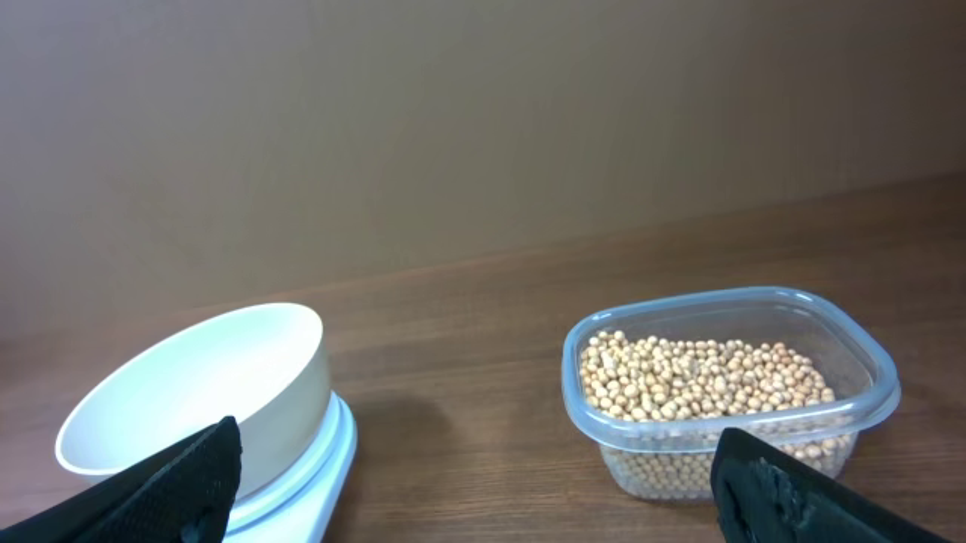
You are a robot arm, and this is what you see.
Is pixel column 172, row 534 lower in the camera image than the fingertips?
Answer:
yes
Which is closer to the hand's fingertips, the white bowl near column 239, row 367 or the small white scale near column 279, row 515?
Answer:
the small white scale
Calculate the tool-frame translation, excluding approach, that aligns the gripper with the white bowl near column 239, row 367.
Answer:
196 mm left, then 165 mm down
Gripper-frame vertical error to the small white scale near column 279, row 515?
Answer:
193 mm down
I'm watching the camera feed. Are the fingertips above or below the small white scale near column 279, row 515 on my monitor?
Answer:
above
